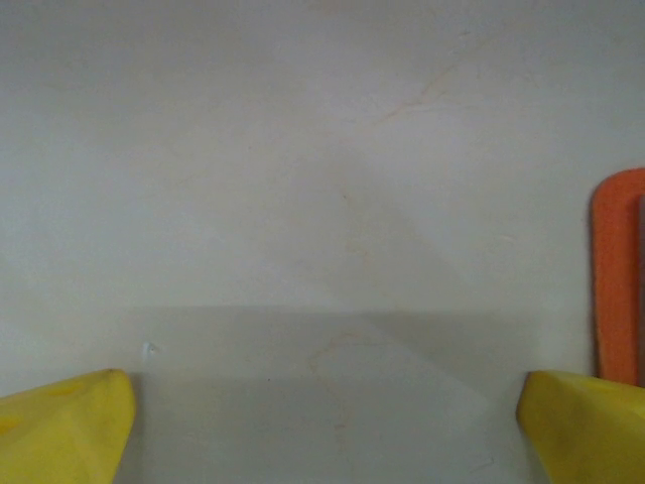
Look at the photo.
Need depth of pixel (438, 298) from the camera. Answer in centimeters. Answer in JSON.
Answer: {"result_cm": 9.0}
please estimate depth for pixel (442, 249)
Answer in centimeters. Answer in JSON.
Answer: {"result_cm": 8.9}
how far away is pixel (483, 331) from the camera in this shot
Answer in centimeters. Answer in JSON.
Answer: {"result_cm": 9.0}
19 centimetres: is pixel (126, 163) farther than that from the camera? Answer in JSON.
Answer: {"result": false}
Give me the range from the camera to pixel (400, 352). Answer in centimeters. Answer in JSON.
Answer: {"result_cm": 9.2}
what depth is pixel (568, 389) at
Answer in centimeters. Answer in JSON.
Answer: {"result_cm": 7.8}
